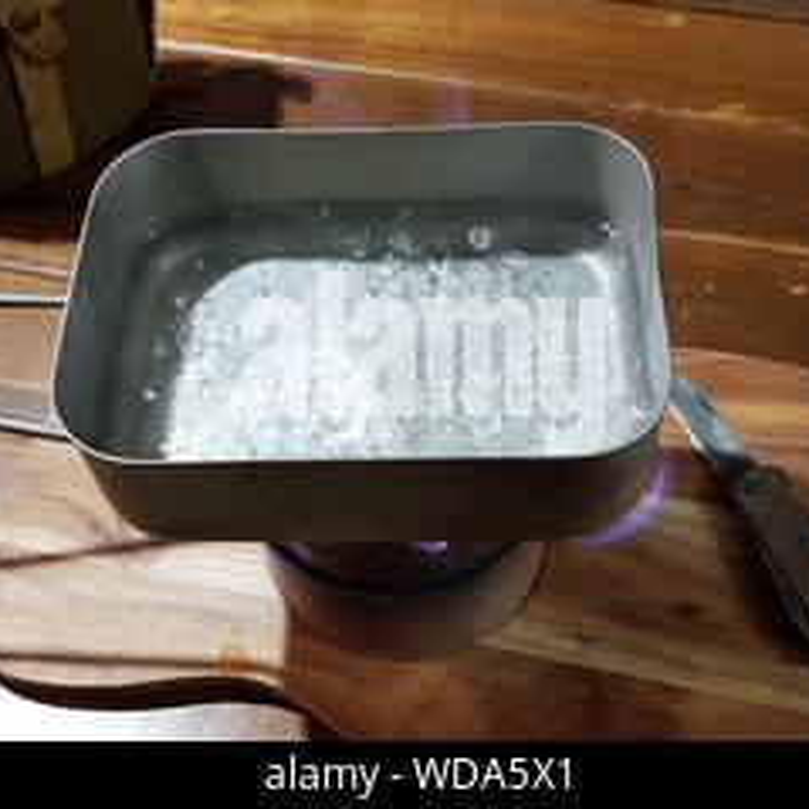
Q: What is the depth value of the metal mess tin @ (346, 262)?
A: The camera is 57.9 cm from the metal mess tin @ (346, 262).
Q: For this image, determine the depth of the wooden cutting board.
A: Roughly 60.7 cm from the viewpoint.
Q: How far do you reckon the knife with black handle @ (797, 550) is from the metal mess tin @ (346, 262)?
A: Looks like 17.8 cm.
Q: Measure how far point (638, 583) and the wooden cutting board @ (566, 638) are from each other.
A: Around 3.2 cm.
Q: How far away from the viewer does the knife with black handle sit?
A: It's about 60.6 cm away.
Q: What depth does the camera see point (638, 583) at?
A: Somewhere near 61.7 cm.
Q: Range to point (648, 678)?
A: 59.7 cm from the camera.
